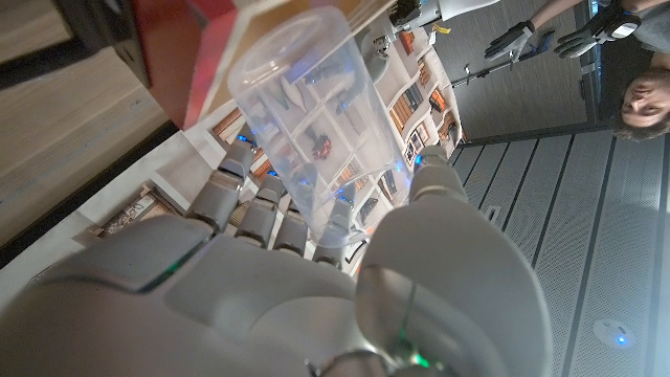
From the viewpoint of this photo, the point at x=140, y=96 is 12.8 inches away.
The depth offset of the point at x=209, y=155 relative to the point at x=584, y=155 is -36.8 inches.
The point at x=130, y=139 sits 17.9 inches from the camera.
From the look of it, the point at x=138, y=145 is 20.3 inches from the camera.
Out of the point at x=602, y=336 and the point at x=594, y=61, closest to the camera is the point at x=602, y=336.
